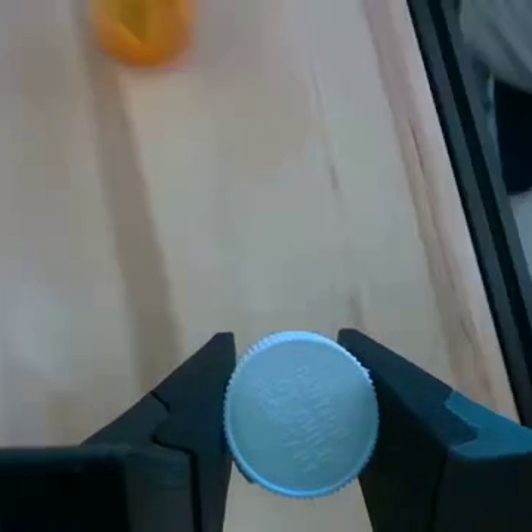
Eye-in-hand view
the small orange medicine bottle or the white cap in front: white cap
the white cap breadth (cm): 2.5
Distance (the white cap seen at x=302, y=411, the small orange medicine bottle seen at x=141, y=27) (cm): 15.7
